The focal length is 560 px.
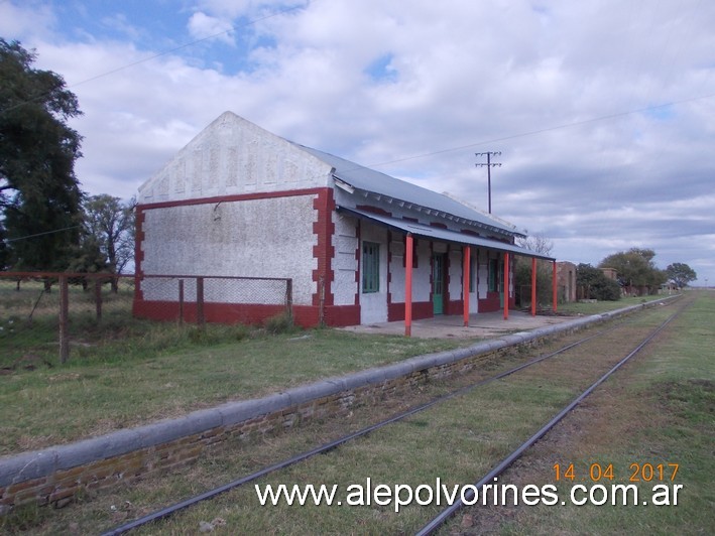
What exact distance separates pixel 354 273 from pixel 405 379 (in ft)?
23.5

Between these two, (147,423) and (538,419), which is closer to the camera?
(147,423)

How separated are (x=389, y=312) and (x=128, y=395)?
11800mm

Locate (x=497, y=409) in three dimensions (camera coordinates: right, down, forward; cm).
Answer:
(197, 199, 788)

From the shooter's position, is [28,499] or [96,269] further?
[96,269]

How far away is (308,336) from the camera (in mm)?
13486

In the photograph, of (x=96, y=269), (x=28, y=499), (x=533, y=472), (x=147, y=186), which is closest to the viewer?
(x=28, y=499)

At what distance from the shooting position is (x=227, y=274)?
17.2m

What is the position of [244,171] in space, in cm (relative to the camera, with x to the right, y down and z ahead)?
(-343, -293, 1702)

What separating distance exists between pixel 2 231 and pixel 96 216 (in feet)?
79.4

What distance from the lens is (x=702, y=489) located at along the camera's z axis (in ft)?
16.1

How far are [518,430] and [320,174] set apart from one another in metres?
10.4

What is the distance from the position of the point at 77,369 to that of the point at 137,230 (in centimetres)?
1192

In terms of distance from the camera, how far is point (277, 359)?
9681mm

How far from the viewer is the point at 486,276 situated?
26307 mm

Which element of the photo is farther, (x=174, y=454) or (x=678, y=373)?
(x=678, y=373)

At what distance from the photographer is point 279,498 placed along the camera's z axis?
4598mm

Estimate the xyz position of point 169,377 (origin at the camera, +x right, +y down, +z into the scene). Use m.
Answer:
(-2.65, 1.55, 7.91)

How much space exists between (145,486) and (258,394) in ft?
6.97

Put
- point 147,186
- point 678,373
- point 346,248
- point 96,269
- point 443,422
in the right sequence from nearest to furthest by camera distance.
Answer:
1. point 443,422
2. point 678,373
3. point 346,248
4. point 147,186
5. point 96,269

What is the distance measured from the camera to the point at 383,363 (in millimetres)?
9554

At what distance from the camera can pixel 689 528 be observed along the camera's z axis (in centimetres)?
415

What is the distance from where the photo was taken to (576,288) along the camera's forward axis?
1924 inches
